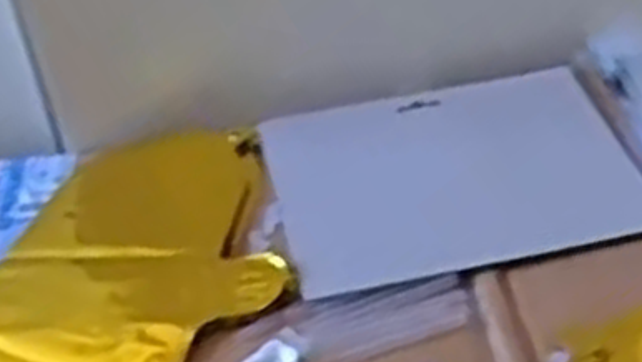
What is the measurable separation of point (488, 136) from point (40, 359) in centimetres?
29.0

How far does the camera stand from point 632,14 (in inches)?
30.59

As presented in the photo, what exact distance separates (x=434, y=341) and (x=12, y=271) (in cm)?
23.3

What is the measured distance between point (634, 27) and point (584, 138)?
10.9cm

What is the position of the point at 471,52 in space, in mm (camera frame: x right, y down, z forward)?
(95, -82, 776)

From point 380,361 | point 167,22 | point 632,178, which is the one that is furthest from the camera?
point 167,22

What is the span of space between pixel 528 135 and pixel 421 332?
17.8cm

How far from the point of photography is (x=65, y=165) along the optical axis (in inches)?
30.07

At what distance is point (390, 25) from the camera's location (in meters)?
0.755

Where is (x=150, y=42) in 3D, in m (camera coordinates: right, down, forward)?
(-0.103, -0.084, 0.751)

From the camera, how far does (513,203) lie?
0.676m

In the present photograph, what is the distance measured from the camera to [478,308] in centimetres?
60.7

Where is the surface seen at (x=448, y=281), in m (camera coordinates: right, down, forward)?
(0.065, 0.051, 0.620)

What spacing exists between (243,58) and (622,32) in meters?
0.240

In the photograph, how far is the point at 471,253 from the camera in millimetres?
646

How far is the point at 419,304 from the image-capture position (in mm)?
611

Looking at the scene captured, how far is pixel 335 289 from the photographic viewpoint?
0.622 metres

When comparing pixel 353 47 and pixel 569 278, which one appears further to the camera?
pixel 353 47

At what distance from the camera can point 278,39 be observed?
758mm

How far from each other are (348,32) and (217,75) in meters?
0.086

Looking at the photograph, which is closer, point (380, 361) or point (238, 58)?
point (380, 361)

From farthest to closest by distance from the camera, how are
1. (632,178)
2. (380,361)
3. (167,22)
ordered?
(167,22)
(632,178)
(380,361)

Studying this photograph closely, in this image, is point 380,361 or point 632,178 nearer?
point 380,361
